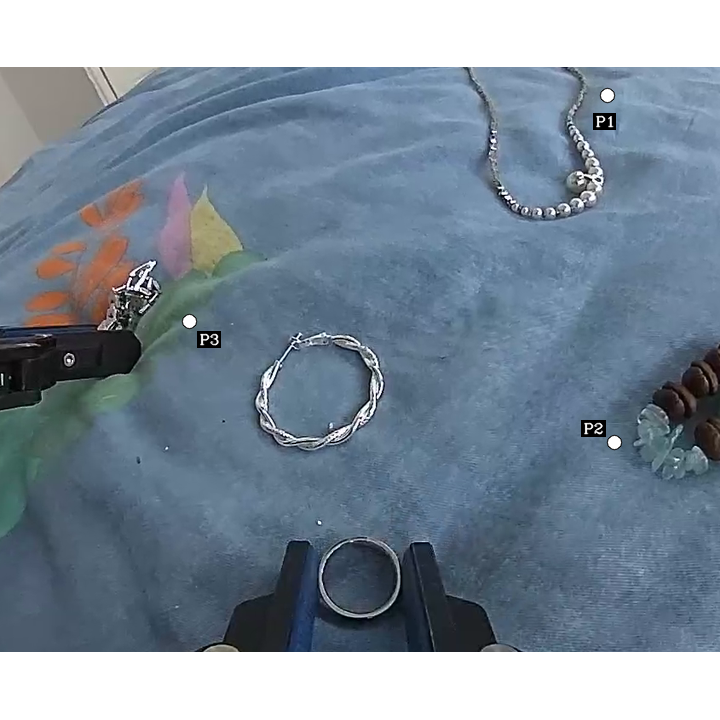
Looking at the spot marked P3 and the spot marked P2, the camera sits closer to the spot marked P2.
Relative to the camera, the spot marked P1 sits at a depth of 21 cm.
